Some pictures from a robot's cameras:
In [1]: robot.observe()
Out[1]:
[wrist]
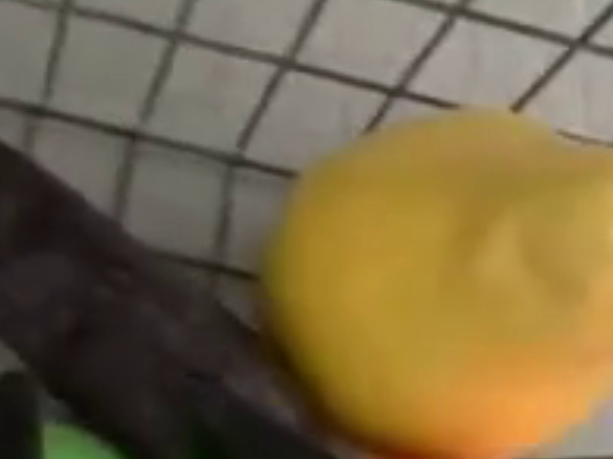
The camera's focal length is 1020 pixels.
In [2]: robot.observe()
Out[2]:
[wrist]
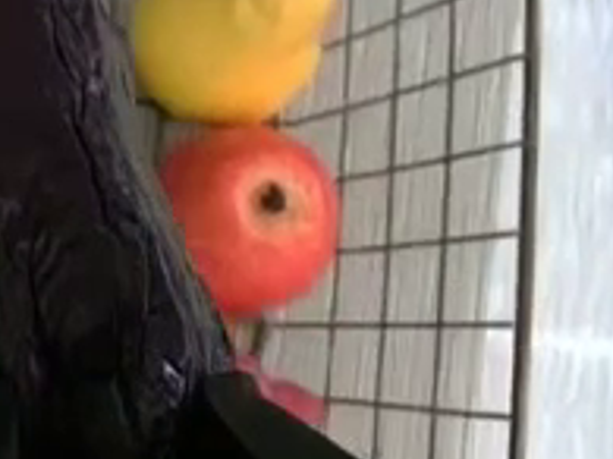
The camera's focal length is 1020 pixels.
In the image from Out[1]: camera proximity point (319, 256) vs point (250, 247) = point (319, 256)
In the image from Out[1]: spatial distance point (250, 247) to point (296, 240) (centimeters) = 6.0
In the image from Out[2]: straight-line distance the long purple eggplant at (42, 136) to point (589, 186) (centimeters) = 43.6
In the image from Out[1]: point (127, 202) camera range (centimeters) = 24.9
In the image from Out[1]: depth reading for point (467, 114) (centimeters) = 20.5
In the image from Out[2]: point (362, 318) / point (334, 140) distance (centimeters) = 7.8
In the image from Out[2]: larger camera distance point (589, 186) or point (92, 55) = point (589, 186)
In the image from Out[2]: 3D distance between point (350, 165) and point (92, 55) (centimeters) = 36.1
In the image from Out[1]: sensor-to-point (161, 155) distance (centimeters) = 25.6
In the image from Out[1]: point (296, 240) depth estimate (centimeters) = 19.7
